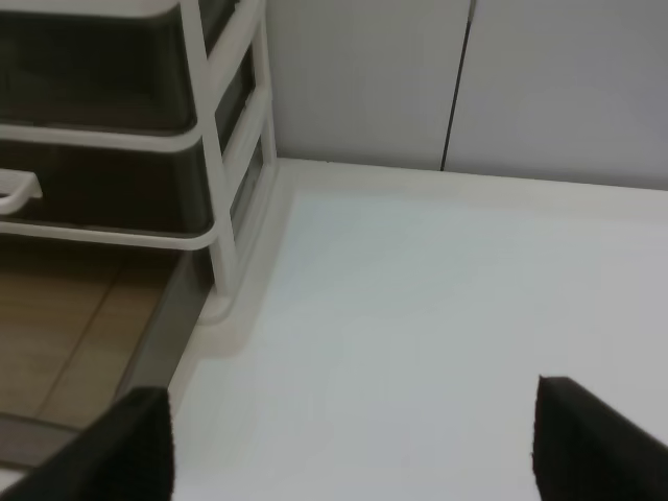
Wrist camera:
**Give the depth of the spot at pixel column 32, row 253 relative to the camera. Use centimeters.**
~54.8 cm

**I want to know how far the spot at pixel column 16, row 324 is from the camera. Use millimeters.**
~502 mm

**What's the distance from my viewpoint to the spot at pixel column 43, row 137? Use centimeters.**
~39.1 cm

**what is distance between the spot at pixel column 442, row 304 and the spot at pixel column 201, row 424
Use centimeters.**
~22.1 cm

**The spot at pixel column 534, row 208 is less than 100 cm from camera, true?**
yep

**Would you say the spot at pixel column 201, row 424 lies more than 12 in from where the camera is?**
yep

